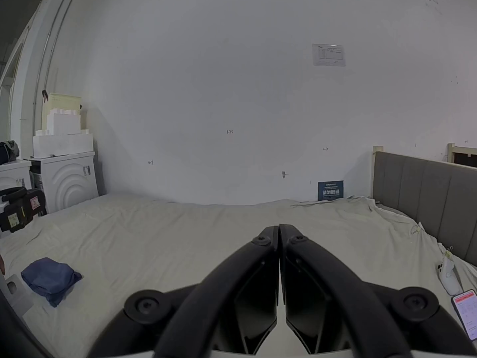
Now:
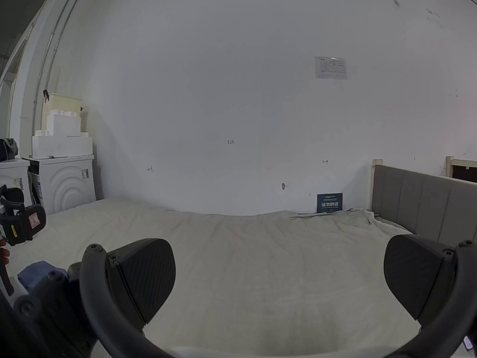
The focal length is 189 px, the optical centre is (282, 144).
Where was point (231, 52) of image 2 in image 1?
[227, 42]
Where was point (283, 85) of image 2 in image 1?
[281, 74]
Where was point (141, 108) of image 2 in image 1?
[139, 102]
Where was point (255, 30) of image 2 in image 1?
[252, 19]
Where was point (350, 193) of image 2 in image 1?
[351, 180]
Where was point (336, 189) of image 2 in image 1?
[337, 177]
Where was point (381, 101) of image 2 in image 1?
[380, 88]
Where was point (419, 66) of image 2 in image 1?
[418, 53]
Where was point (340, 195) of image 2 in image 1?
[341, 183]
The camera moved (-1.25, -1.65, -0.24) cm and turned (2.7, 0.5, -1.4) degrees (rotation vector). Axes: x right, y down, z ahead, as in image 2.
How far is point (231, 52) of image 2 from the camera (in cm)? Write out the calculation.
Match in image 1: (227, 42)
Lens distortion: too large to triangulate
Estimated depth ≈ 117.0 cm
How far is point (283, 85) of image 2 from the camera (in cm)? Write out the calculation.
Match in image 1: (281, 74)
Lens distortion: small
With the camera's turn undone = (281, 74) rotated by (-2.7, -0.5, 1.4) degrees = (281, 84)
Parallax in x = 281 − 283 = -2 px, too small to triangulate
Estimated depth ≈ 118.8 cm
